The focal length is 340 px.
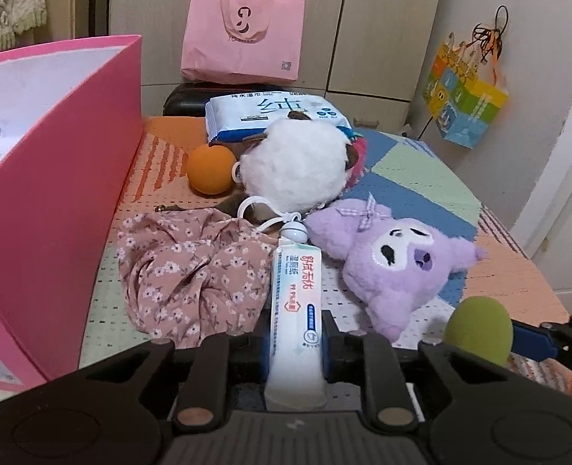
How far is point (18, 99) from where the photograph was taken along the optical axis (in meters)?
0.268

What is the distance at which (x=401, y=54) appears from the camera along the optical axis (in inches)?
40.43

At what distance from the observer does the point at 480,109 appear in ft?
2.376

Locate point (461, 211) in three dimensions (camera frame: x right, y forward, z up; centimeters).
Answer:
(17.7, 31.4, 2.2)

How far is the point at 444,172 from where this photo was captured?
15.07 inches

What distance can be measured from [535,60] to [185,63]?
88.3cm

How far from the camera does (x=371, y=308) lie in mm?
172

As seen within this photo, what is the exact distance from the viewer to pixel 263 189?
0.227 metres

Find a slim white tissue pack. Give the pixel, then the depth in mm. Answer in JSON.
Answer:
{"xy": [295, 303], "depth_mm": 133}

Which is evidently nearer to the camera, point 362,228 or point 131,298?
point 131,298

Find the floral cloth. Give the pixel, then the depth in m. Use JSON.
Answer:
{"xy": [193, 271], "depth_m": 0.156}

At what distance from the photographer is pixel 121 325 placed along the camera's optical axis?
167 millimetres

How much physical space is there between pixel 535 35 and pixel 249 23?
2.437 feet

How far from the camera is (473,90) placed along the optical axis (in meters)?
0.694

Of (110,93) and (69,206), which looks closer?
(69,206)

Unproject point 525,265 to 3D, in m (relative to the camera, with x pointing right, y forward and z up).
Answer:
(0.222, 0.261, -0.030)

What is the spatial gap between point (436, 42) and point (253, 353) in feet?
4.085

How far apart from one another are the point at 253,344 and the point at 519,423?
8.2 centimetres

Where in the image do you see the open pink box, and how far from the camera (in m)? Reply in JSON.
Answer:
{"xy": [42, 212], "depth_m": 0.119}

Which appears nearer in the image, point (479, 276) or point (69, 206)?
point (69, 206)

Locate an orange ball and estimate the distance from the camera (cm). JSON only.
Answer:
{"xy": [211, 171], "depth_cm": 24.9}
